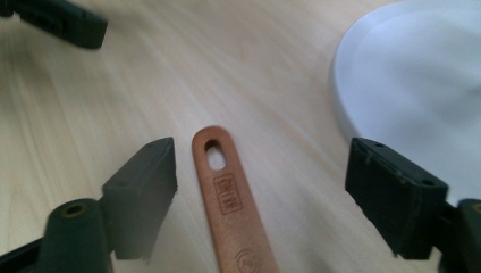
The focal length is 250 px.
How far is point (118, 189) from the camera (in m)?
0.063
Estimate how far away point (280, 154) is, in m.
0.147
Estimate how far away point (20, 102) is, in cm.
17.3
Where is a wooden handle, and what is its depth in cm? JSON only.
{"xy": [241, 242], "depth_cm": 11.4}
